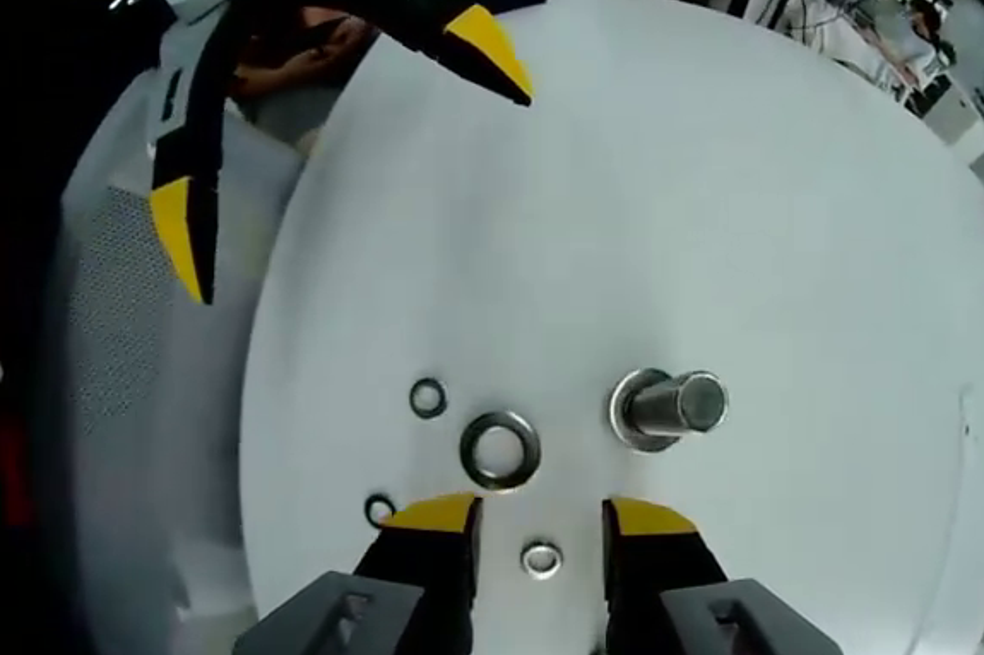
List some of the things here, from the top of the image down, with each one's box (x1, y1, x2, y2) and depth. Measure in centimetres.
- silver metal ring: [608, 369, 678, 453]; 15.0 cm
- metal cylindrical pin: [625, 371, 727, 438]; 9.4 cm
- silver metal ring: [459, 410, 541, 493]; 15.4 cm
- silver metal ring: [520, 540, 563, 581]; 14.4 cm

